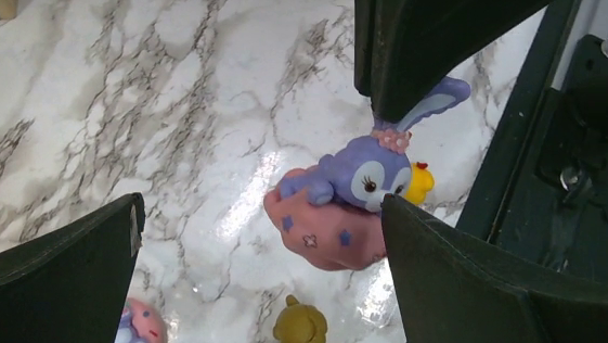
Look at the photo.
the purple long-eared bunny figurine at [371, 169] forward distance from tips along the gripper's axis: 1.5 centimeters
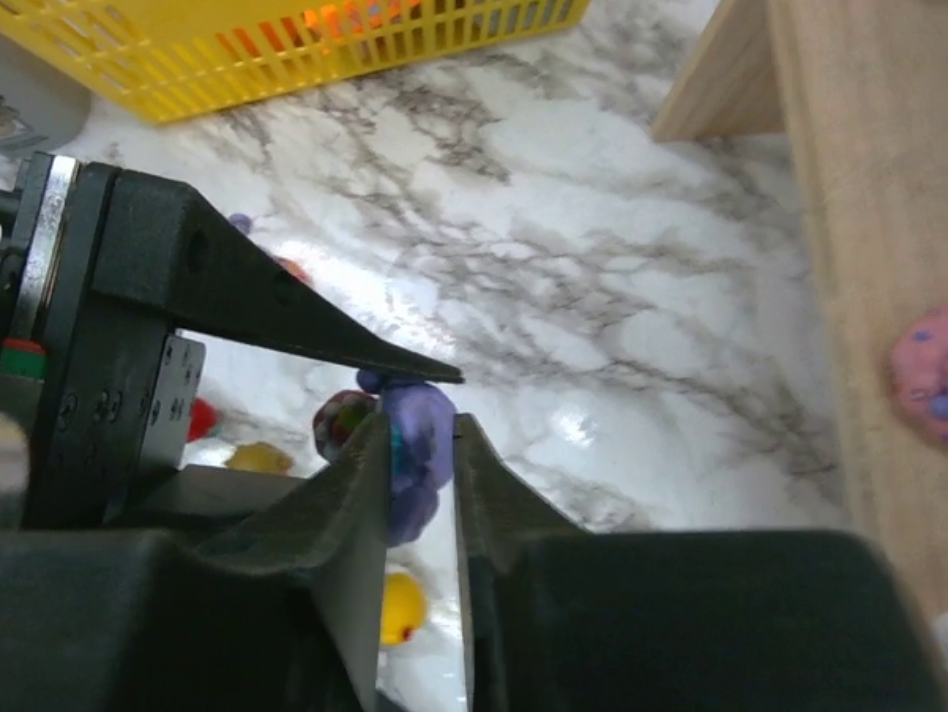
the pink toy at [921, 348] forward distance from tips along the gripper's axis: 7.0 centimeters
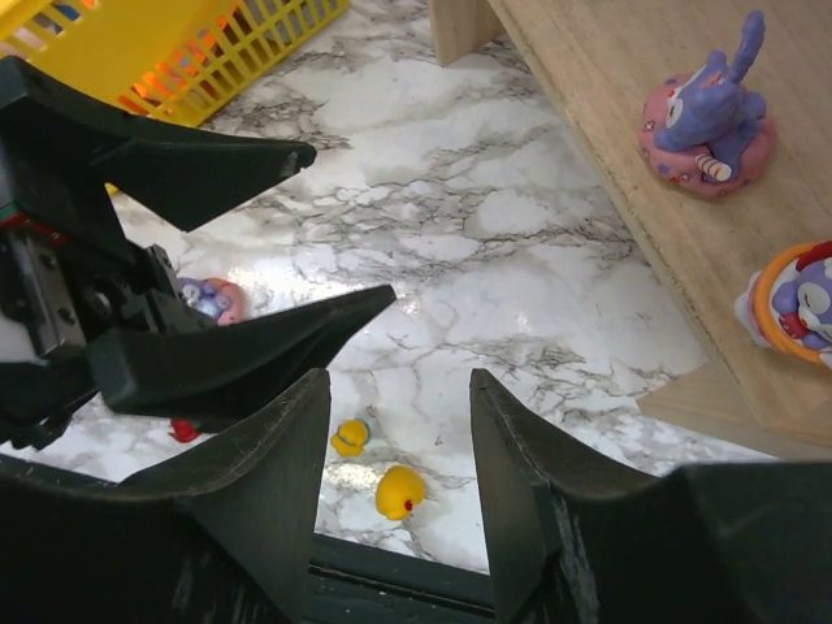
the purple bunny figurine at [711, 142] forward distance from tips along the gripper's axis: 13.0 centimeters
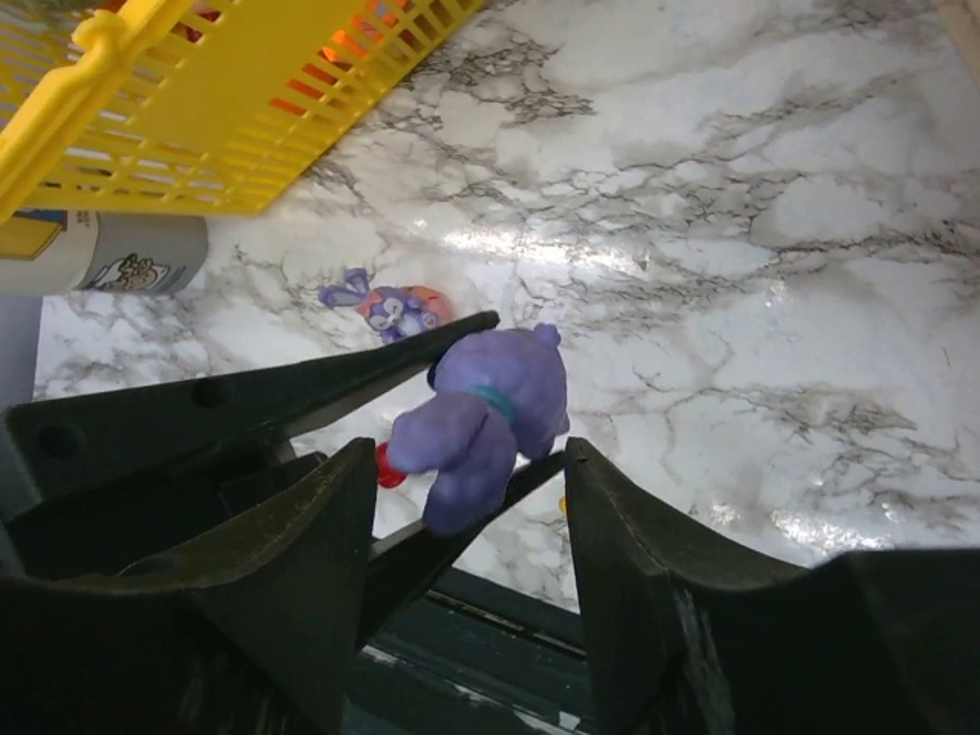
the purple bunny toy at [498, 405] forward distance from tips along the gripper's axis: 0.9 centimeters
